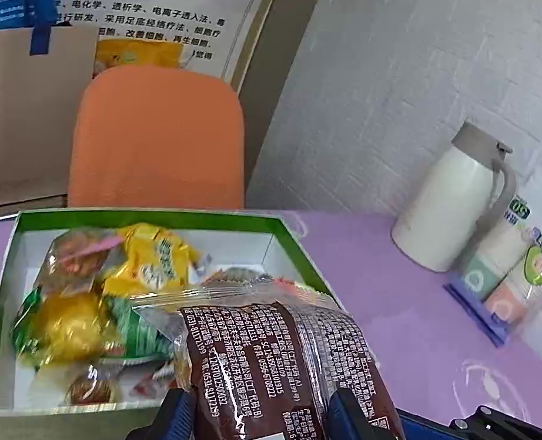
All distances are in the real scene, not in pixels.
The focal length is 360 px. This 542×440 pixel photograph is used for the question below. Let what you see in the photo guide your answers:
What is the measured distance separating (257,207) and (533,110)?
2.977 ft

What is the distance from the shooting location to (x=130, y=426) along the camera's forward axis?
6.99 inches

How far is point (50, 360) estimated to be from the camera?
19.0 centimetres

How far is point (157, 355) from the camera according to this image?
238 mm

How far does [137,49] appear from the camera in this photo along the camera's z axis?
32.63 inches

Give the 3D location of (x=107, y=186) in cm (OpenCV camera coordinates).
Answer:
(-30.5, -7.5, 63.8)

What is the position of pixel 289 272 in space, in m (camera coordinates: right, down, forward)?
(0.019, 0.055, 0.377)

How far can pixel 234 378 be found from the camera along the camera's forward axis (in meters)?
0.105

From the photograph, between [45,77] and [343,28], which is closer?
[45,77]

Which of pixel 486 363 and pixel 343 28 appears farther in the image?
pixel 343 28

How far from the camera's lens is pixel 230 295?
5.43 inches

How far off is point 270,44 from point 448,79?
1.829 ft

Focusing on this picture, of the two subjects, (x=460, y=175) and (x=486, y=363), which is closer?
(x=486, y=363)

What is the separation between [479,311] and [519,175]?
9.82 inches

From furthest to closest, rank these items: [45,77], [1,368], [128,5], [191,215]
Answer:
[128,5] → [45,77] → [191,215] → [1,368]

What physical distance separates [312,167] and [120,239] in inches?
29.80

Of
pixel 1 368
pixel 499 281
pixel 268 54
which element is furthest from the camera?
pixel 268 54

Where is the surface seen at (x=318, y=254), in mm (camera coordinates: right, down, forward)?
(66, 47, 500)

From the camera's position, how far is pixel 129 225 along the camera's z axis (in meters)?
0.337

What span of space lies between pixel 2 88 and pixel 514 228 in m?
0.921

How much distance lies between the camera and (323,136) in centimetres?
96.4

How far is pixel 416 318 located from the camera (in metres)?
0.451

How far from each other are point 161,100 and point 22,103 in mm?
284
